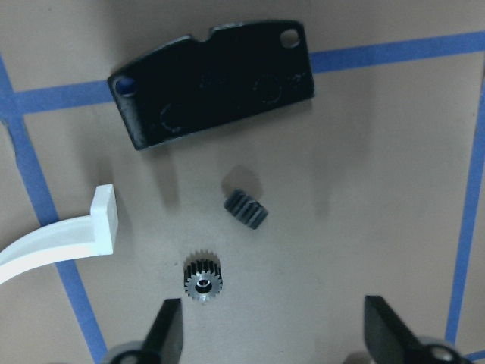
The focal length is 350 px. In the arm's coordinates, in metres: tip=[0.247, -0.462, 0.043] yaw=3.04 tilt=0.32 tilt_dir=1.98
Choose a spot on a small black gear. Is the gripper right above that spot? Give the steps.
Small black gear: at (202, 278)
Where the gripper would land: (252, 250)
Error right in the picture ≈ -0.030 m
Error up in the picture ≈ -0.009 m
Picture right, in the arm's axes = (cos(yaw), sin(yaw)) = (cos(3.04), sin(3.04)) = (-0.995, 0.101)
Picture up, in the arm's axes = (-sin(yaw), cos(yaw)) = (-0.101, -0.995)
Move = error right × picture right + error up × picture up = -0.030 × (-0.995, 0.101) + (-0.009) × (-0.101, -0.995) = (0.031, 0.006) m
New position = tip + move = (0.247, -0.462) + (0.031, 0.006) = (0.278, -0.456) m
Length of the move = √(0.031² + 0.006²) = 0.032 m
Lined up (within 0.02 m)? 0.032 ≥ 0.02, so no
